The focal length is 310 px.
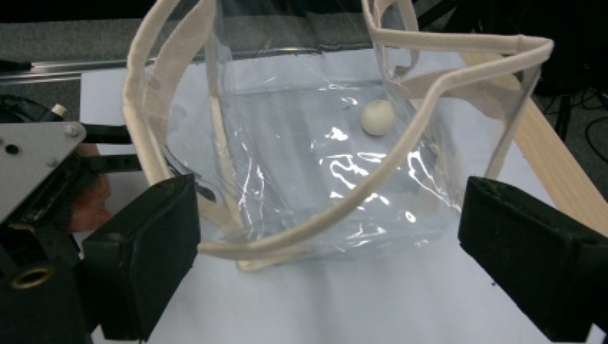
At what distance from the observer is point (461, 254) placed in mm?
314

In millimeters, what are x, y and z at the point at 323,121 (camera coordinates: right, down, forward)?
(23, -60, 369)

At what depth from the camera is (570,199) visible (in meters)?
0.382

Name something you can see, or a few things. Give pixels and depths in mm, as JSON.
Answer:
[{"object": "ball", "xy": [376, 116], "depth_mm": 374}]

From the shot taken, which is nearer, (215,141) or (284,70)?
(215,141)

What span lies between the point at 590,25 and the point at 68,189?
61.62 inches

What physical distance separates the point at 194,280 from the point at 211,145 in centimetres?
13.7

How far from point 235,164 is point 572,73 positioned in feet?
5.056

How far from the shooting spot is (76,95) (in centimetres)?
112.8

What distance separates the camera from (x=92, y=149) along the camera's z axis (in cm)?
21.3

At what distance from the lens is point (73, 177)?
192mm

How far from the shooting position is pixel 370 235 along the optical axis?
311 millimetres

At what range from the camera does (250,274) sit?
0.918 ft

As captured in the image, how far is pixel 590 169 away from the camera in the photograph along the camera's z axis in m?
1.185

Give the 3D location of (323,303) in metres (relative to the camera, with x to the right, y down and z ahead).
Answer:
(0.018, 0.117, 0.277)

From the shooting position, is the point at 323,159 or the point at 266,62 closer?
the point at 323,159

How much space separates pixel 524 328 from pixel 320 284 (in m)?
0.194

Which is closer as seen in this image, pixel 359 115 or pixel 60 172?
pixel 60 172
